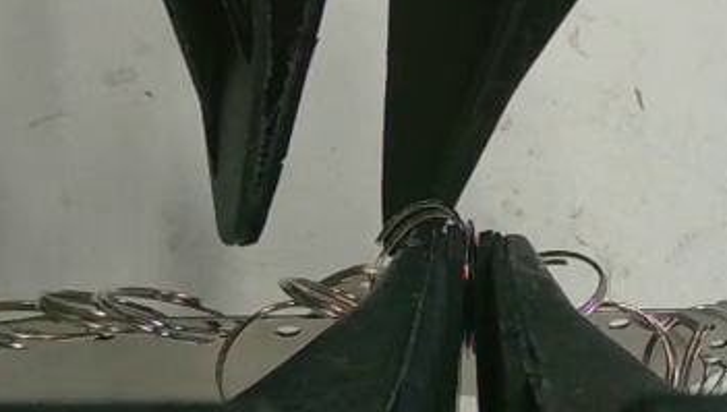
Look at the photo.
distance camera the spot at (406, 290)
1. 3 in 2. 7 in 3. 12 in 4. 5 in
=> 4
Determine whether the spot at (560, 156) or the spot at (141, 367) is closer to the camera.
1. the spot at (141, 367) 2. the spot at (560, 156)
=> 1
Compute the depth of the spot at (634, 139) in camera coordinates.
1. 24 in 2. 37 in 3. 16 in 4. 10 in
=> 3
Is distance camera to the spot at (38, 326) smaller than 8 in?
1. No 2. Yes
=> 2
